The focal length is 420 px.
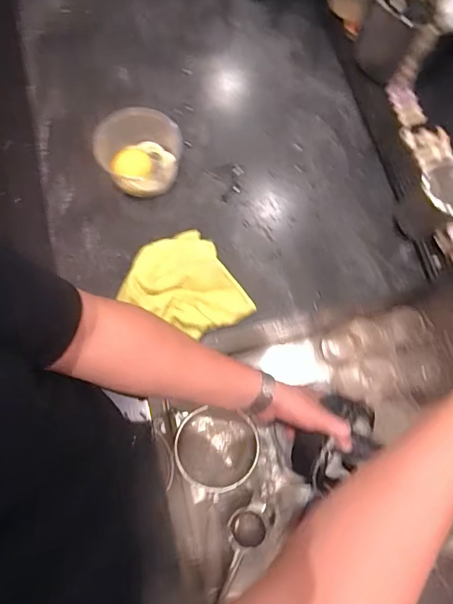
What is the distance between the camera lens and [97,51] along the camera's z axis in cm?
69.2

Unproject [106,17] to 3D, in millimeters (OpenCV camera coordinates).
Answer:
(-209, -493, 727)

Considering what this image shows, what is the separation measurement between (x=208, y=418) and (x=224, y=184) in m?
0.44

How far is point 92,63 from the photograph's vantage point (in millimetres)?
694

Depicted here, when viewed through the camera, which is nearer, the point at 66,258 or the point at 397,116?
the point at 66,258

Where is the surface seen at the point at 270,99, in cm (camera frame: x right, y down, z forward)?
(7.3, -33.9, 70.2)

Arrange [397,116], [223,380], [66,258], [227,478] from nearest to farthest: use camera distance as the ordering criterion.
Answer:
[223,380]
[66,258]
[397,116]
[227,478]

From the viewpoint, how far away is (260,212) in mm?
630

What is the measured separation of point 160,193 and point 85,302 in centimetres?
26.5

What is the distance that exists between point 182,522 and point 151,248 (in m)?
0.51

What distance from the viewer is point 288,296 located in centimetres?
59.6

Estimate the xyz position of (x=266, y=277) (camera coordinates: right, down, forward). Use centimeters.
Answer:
(5.7, -3.5, 60.2)

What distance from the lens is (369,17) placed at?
64.6cm

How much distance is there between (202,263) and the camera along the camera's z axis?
22.79 inches

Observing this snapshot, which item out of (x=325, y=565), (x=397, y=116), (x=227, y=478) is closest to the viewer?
(x=325, y=565)

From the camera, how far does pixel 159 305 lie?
0.55 m

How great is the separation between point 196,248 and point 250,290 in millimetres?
96

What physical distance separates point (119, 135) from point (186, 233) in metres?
0.18

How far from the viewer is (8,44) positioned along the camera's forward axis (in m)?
1.55

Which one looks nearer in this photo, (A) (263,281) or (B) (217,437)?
(A) (263,281)

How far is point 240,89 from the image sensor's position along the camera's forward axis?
0.71m

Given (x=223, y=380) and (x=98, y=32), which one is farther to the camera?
(x=98, y=32)

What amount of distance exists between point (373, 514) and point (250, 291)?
1.099 ft
